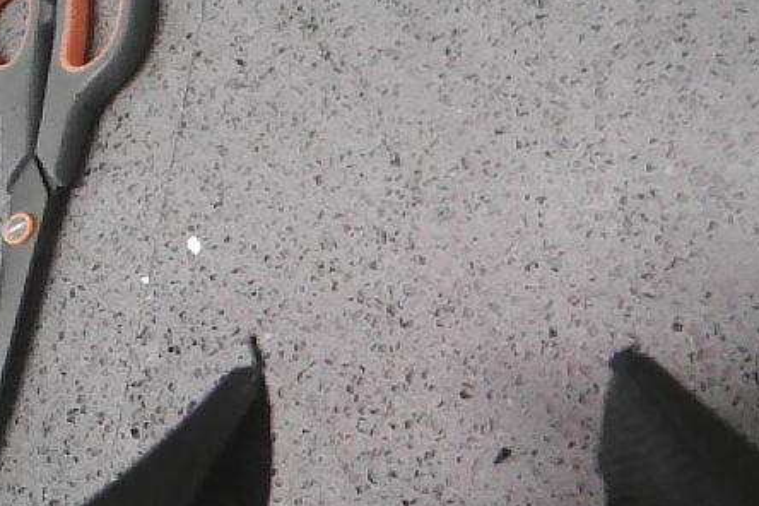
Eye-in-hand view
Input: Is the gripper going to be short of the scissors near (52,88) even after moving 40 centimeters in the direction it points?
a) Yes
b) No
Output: b
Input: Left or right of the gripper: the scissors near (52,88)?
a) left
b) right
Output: a
